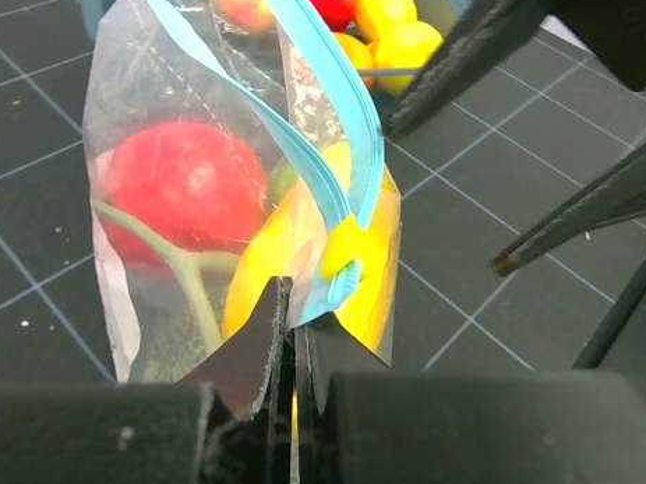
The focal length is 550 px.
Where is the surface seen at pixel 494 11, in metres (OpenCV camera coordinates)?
(0.041, -0.056, 0.131)

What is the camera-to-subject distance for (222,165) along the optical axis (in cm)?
17.0

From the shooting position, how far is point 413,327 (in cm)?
38.7

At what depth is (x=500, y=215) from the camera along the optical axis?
47.3 cm

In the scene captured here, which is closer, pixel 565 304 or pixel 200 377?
pixel 200 377

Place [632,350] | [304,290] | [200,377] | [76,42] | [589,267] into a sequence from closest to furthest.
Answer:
[200,377] → [304,290] → [632,350] → [589,267] → [76,42]

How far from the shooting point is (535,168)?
0.522m

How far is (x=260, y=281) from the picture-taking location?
0.484 ft

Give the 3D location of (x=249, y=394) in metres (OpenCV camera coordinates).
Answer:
(-0.010, 0.021, 0.076)

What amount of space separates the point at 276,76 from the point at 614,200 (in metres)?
0.098

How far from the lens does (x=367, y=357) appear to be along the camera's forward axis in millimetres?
93

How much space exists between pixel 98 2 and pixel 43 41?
12.5cm

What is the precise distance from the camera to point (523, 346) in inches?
15.46

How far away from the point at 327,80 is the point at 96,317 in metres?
0.268

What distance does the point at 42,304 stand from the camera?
35.0cm

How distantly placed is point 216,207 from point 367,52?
0.369 m

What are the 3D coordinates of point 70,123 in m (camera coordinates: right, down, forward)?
(-0.216, -0.102, 0.458)

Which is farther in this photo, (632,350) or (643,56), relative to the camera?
(632,350)

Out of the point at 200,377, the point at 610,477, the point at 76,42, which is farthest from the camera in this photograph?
the point at 76,42

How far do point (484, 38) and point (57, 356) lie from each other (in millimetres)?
306

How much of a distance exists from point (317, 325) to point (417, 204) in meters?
0.367

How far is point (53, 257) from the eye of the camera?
1.227 ft
